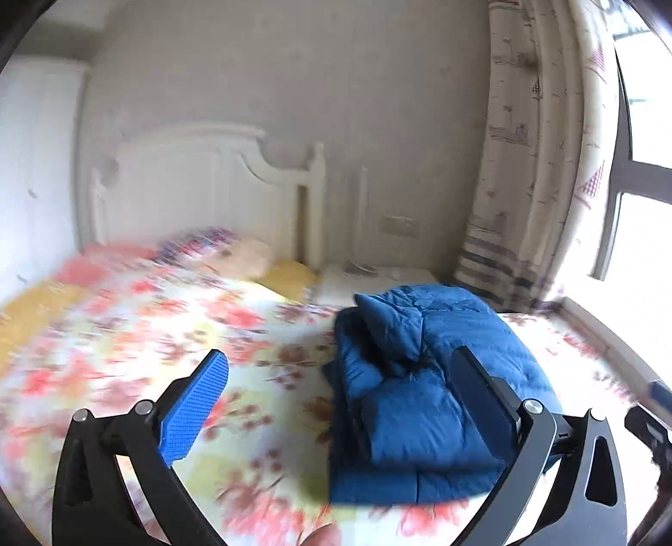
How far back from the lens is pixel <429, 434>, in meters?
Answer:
0.163m
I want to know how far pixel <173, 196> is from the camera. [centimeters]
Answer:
118.0cm
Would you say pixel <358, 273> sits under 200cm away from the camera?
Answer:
yep
